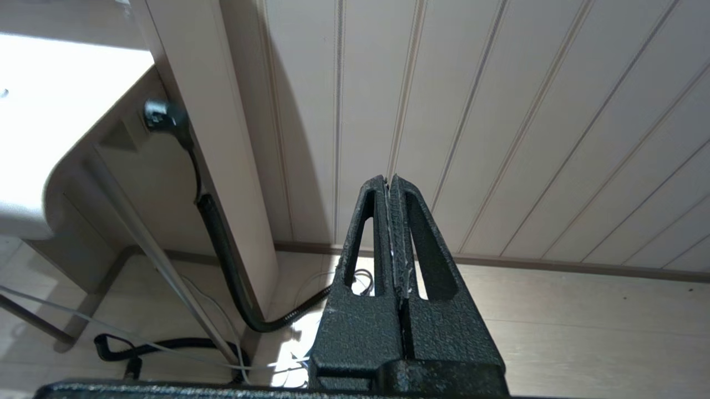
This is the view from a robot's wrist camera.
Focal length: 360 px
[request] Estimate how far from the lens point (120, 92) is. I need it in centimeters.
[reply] about 34.7 cm
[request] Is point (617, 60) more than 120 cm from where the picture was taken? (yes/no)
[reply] no
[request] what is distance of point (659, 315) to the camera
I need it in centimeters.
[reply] about 94.8 cm
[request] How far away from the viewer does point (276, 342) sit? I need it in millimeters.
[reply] about 917 mm
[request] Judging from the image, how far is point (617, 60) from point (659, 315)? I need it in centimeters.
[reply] about 79.8 cm
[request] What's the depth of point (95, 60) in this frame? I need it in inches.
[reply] about 14.7 in
